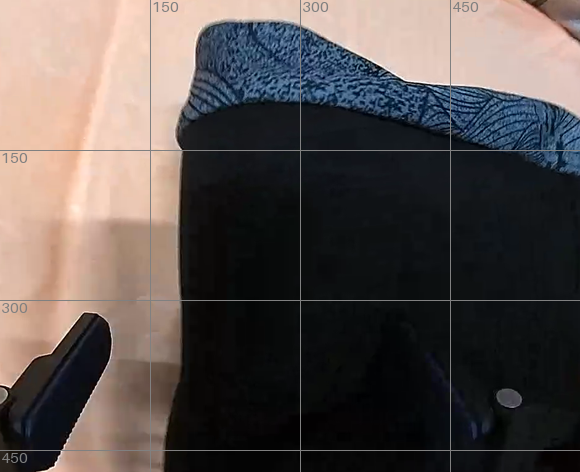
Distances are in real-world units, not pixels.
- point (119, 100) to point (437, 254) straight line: 16.6 cm
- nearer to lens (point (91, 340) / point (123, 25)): point (91, 340)
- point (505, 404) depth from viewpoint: 7.2 cm
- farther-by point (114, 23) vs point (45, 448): 11.3 cm
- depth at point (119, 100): 17.2 cm
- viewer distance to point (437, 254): 13.4 cm
